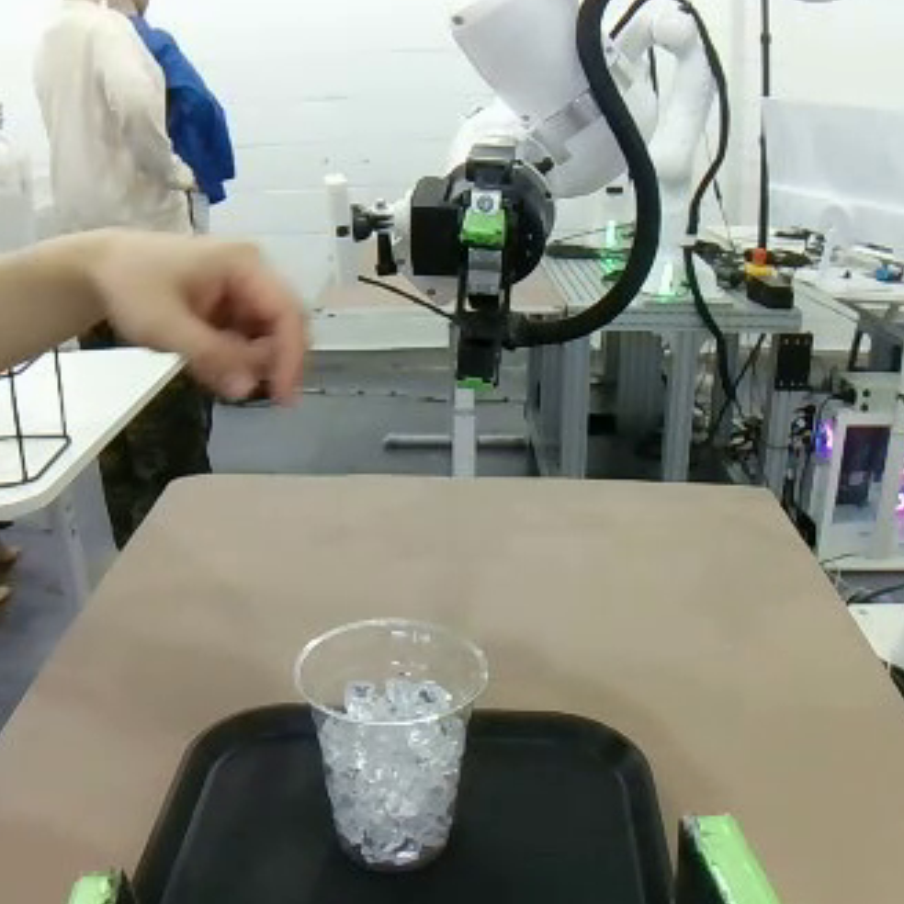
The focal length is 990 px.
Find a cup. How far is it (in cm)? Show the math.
Location: (387, 682)
Opposite edges: (391, 618), (391, 869)
Size in pixels = 869 - 618 = 251 px
Physical size ≈ 12.8 cm
Distance = focal length × physical size / size in pixels = 990 × 12.8 / 251 = 50.5 cm
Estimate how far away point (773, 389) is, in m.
2.444
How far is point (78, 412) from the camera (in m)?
1.124
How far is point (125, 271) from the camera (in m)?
0.516
